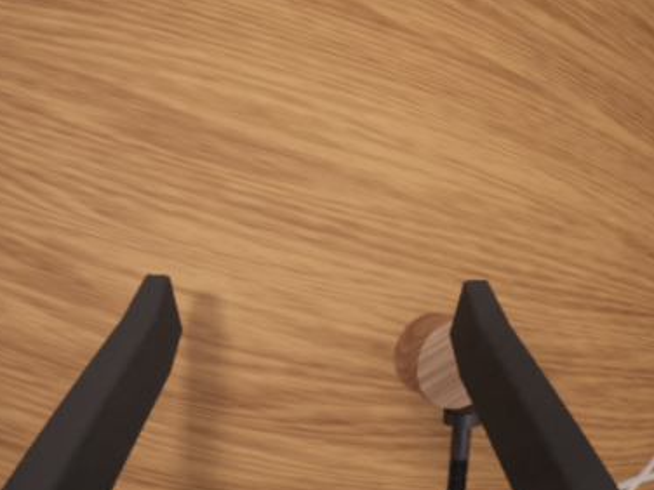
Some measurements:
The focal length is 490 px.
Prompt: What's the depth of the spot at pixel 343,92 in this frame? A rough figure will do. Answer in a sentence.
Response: The depth at the spot at pixel 343,92 is 0.18 meters.

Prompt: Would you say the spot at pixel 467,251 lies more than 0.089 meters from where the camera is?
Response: yep

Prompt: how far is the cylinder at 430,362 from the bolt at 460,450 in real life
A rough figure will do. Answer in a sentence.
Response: The distance of the bolt at 460,450 from the cylinder at 430,362 is about 0.04 meters.

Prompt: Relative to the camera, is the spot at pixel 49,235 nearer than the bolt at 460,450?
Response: yep

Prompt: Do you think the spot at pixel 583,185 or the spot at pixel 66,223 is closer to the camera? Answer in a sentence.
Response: Looking at the spot at pixel 583,185 and the spot at pixel 66,223, what sits nearer the lens is the spot at pixel 66,223.

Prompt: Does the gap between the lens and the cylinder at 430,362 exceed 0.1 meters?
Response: yep

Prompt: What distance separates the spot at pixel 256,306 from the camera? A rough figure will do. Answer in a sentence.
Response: The spot at pixel 256,306 is at a depth of 0.17 meters.

